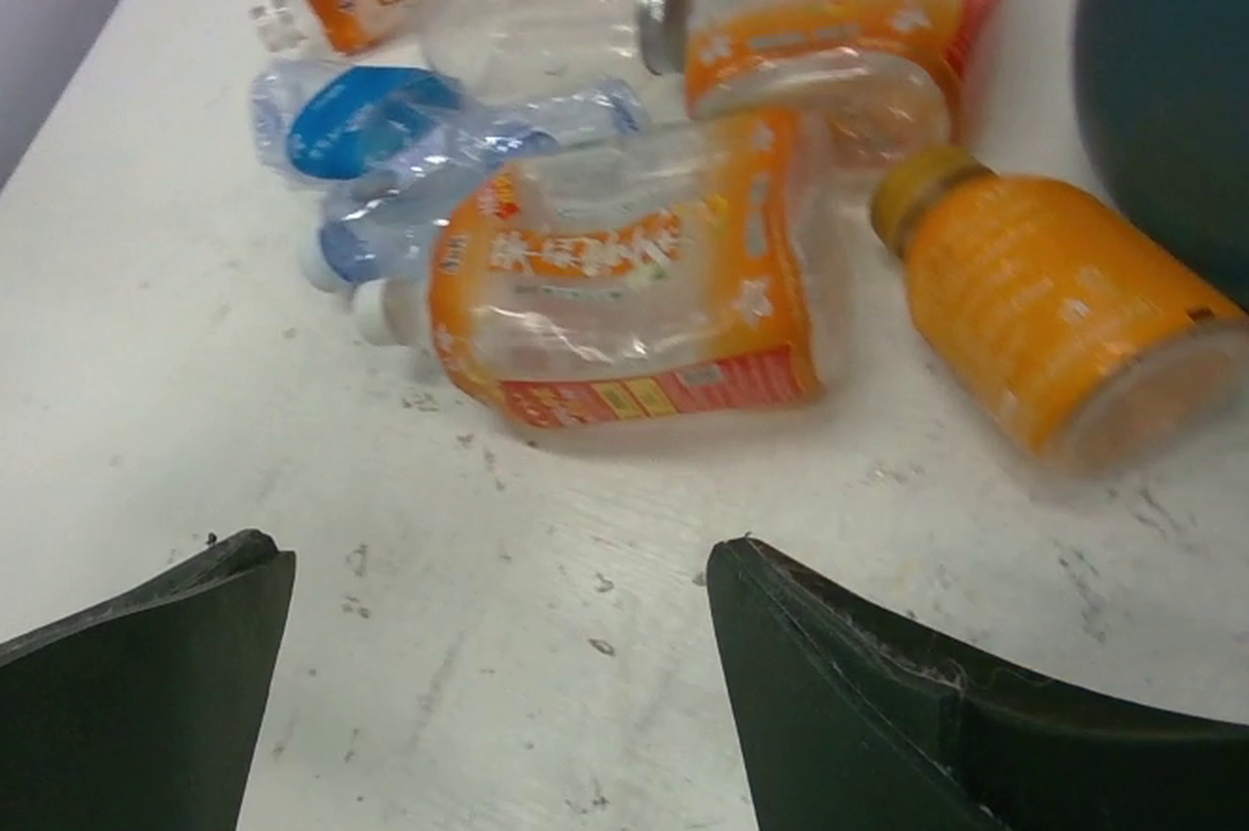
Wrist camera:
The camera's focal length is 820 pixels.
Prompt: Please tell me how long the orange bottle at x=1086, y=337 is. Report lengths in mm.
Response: 121 mm.

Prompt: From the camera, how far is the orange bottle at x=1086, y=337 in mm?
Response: 219 mm.

